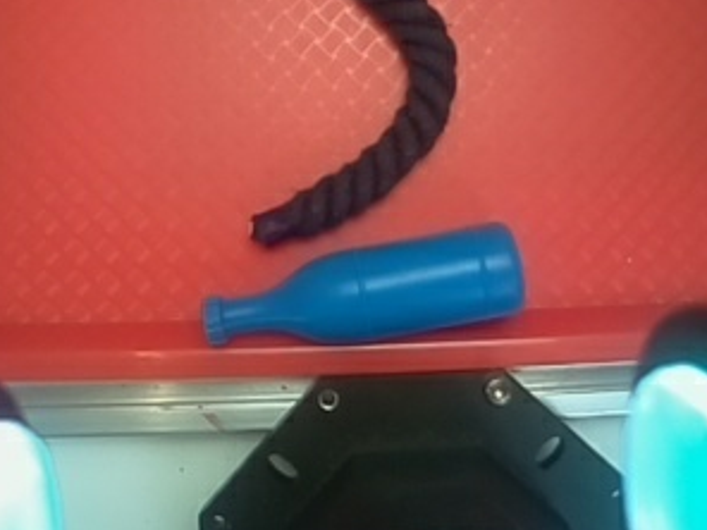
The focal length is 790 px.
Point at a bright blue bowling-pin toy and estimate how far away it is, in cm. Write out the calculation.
Pixel: (378, 287)
Opposite edges: (206, 324), (521, 267)
Apparent size = √((521 - 206)² + (324 - 267)²) = 320 px
Real size ≈ 11.1 cm
Distance from the camera = focal length · real size / apparent size = 790 · 11.1 / 320 = 27.4 cm
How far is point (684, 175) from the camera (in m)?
0.294
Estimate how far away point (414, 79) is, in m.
0.290
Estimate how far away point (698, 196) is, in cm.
29.3
